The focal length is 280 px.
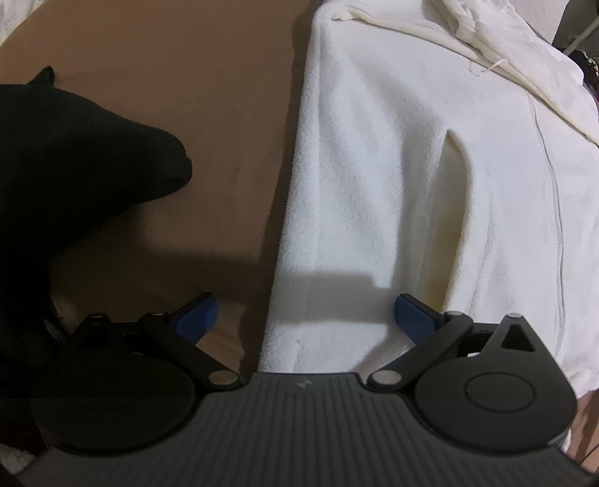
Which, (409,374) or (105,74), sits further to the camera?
(105,74)

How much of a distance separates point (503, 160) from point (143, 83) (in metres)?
0.285

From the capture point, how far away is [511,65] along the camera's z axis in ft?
0.596

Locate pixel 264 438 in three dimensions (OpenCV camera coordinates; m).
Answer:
(-0.008, 0.037, 0.045)

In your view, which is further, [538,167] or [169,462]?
[538,167]

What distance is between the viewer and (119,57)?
6.11 inches

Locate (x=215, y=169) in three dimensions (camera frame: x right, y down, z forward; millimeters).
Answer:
(-52, -46, 155)

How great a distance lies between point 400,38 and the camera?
7.10 inches

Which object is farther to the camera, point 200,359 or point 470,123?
point 470,123

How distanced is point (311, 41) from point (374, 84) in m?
0.057

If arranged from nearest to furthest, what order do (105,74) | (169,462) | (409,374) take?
1. (169,462)
2. (409,374)
3. (105,74)

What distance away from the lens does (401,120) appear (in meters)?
0.167

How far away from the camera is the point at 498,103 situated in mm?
184

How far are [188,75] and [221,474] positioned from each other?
217 millimetres

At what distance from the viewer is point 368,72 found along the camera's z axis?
0.170 meters

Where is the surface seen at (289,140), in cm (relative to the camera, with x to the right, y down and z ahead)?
(-0.9, -6.5, 16.1)

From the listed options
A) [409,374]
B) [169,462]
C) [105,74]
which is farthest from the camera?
[105,74]

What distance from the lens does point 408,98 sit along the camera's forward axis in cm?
16.8

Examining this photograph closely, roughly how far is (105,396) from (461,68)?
0.998ft

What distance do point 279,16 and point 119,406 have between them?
273 millimetres

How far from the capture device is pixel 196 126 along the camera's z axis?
156 mm

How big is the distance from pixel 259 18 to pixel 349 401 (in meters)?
0.265

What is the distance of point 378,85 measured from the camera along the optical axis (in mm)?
169
